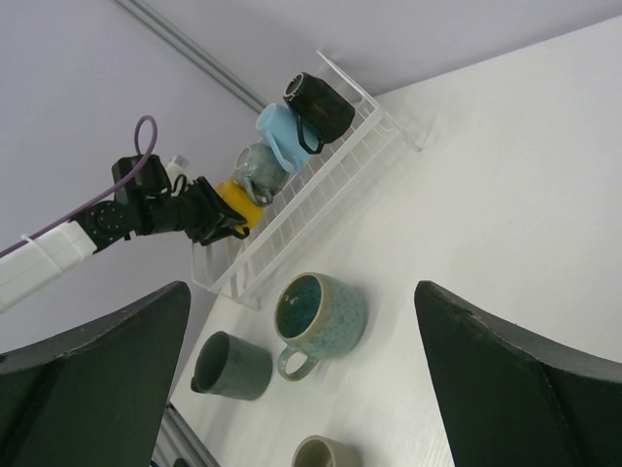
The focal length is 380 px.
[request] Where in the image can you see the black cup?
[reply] x=319, y=105
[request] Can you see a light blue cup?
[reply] yes
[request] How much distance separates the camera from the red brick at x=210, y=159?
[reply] not in view
